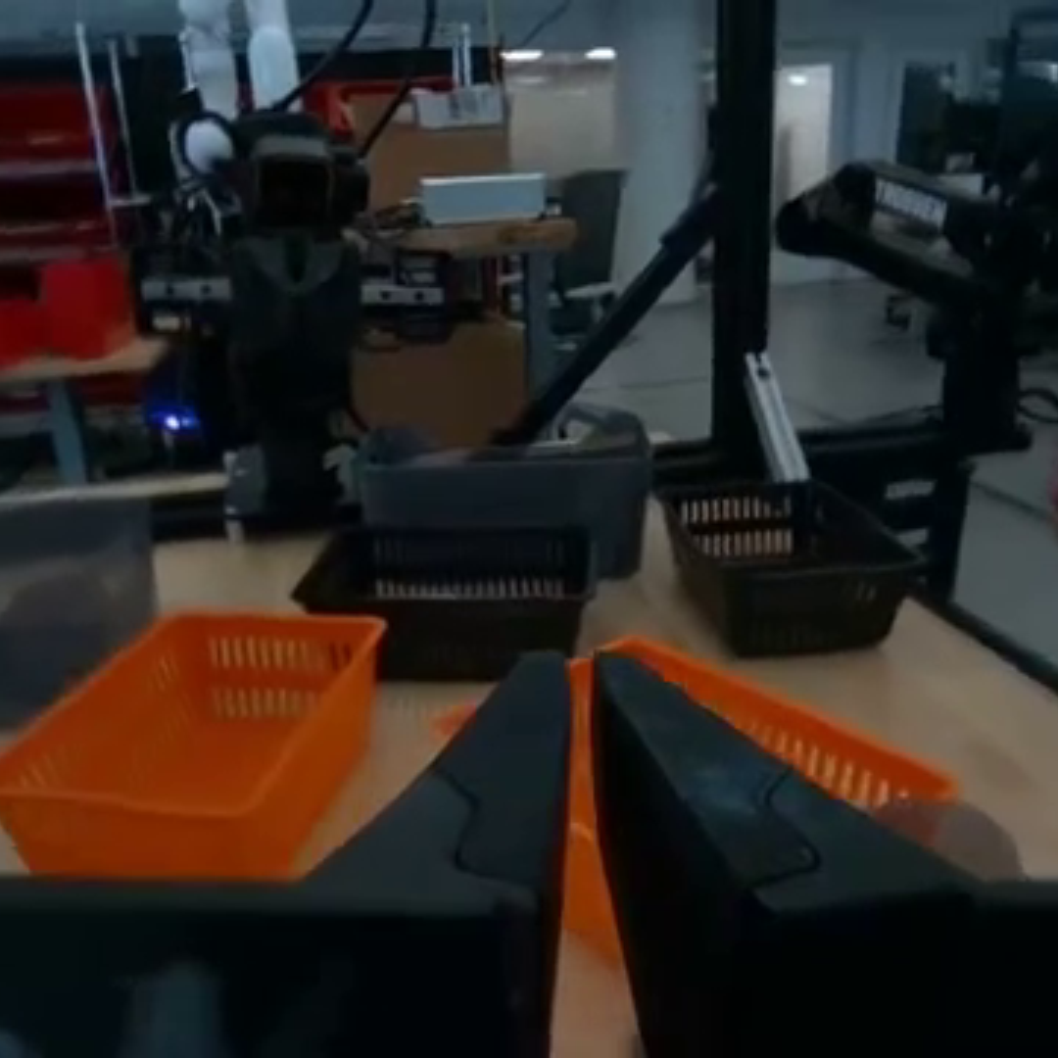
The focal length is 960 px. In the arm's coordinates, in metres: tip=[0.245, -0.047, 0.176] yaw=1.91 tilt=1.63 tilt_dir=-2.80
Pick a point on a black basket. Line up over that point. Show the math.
Black basket: at (495, 615)
Going straight down, the gripper lands: below the picture
Error right in the picture: about -0.021 m
Error up in the picture: about 0.364 m
Picture right, in the arm's axes = (cos(yaw), sin(yaw)) = (cos(1.91), sin(1.91)) = (-0.333, 0.943)
Picture up, in the arm's axes = (-sin(yaw), cos(yaw)) = (-0.943, -0.333)
Move = error right * picture right + error up * picture up = -0.021 * (-0.333, 0.943) + 0.364 * (-0.943, -0.333) = (-0.336, -0.141) m
New position = tip + move = (0.245, -0.047) + (-0.336, -0.141) = (-0.091, -0.188) m
Length of the move = sqrt((-0.336)^2 + (-0.141)^2) = 0.364 m
Lined up already (within 0.02 m)? 0.364 >= 0.02, so no
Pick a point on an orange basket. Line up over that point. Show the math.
Orange basket: at (168, 780)
Going straight down, the gripper lands: below the picture
Error right in the picture: about -0.172 m
Error up in the picture: about 0.288 m
Picture right, in the arm's axes = (cos(yaw), sin(yaw)) = (cos(1.91), sin(1.91)) = (-0.333, 0.943)
Picture up, in the arm's axes = (-sin(yaw), cos(yaw)) = (-0.943, -0.333)
Move = error right * picture right + error up * picture up = -0.172 * (-0.333, 0.943) + 0.288 * (-0.943, -0.333) = (-0.214, -0.258) m
New position = tip + move = (0.245, -0.047) + (-0.214, -0.258) = (0.031, -0.305) m
Length of the move = sqrt((-0.214)^2 + (-0.258)^2) = 0.335 m
Lined up already (within 0.02 m)? 0.335 >= 0.02, so no
